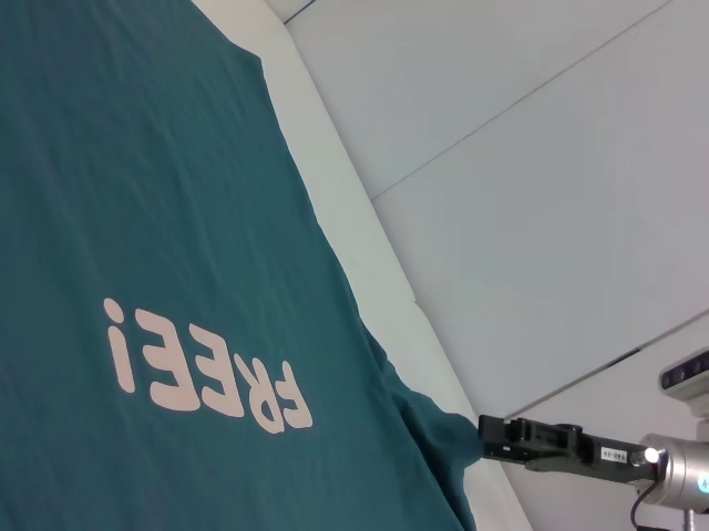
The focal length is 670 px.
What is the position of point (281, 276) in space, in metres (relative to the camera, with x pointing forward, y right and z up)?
(0.531, -0.051, -0.005)

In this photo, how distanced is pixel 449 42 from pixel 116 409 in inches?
34.58

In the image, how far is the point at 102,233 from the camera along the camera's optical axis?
34.7 cm

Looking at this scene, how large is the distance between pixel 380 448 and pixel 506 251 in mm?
476

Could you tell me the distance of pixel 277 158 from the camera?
68.9 cm

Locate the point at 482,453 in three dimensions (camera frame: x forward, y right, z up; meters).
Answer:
(0.592, 0.118, -0.160)

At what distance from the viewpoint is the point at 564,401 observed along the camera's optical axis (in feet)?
2.753

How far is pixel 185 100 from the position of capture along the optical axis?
554 millimetres

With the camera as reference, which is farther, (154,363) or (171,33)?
(171,33)

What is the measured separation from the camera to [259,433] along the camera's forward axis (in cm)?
37.8

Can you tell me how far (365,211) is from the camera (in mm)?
946

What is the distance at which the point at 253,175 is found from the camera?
1.973ft

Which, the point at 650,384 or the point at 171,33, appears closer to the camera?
the point at 171,33

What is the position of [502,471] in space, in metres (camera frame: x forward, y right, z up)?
(0.830, 0.189, -0.247)

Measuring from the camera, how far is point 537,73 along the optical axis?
0.956 m

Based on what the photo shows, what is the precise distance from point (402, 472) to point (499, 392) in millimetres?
393

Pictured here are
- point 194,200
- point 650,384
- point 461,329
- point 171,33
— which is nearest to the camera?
point 194,200

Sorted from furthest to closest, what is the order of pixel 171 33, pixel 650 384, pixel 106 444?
pixel 650 384
pixel 171 33
pixel 106 444

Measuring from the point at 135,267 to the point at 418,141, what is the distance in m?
0.723

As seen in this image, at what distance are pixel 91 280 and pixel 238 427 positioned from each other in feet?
0.361

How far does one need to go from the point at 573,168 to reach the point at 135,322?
720 mm

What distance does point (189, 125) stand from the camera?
0.532m
